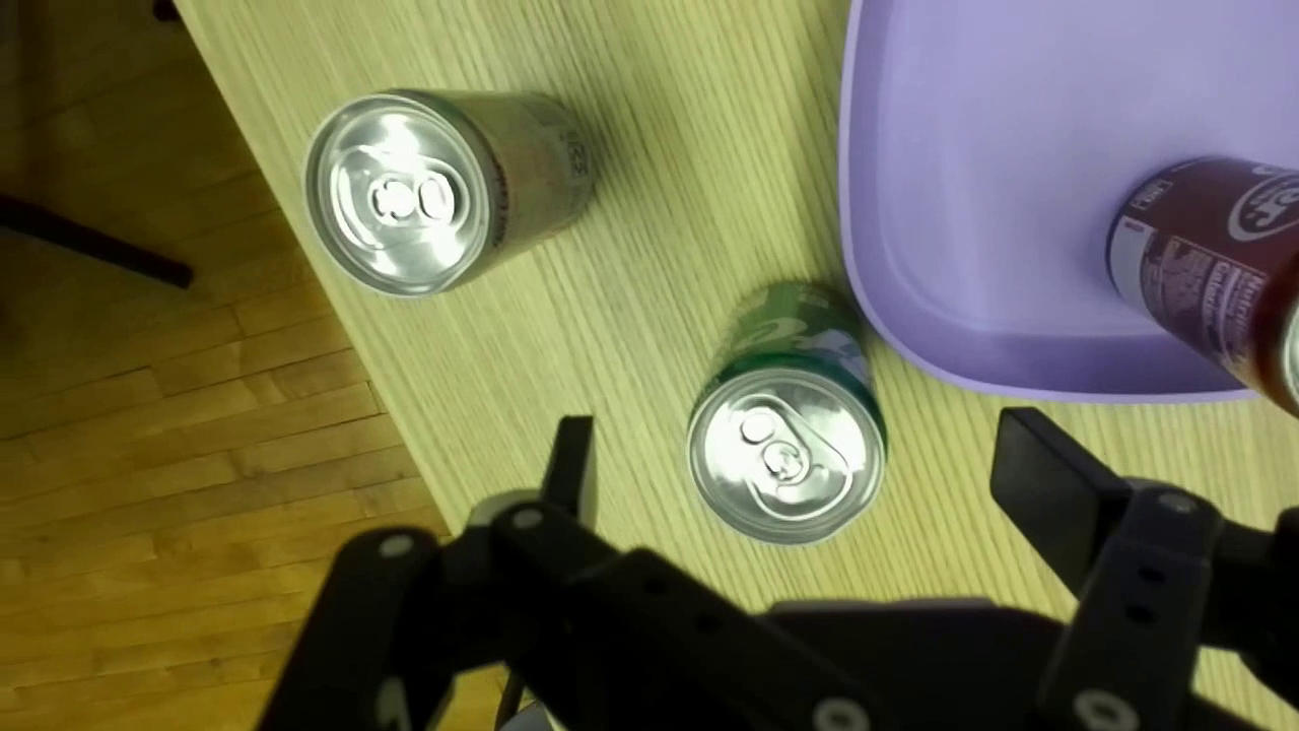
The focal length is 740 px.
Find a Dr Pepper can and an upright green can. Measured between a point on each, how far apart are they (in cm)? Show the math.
Dr Pepper can: pixel (1209, 254), depth ≈ 20.8 cm
Upright green can: pixel (792, 355), depth ≈ 20.9 cm
Offset across the image ≈ 12.0 cm
Depth offset = 20.9 − 20.8 = 0.1 cm
Total distance = √(offset across the image² + depth offset²) = √(12.0² + 0.1²) = 12.0 cm
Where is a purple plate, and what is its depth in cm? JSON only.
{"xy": [974, 234], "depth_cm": 27.6}
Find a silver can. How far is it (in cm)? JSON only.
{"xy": [457, 191], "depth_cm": 19.5}
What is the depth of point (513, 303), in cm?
32.0
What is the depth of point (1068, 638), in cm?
7.9
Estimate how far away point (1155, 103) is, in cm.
25.1
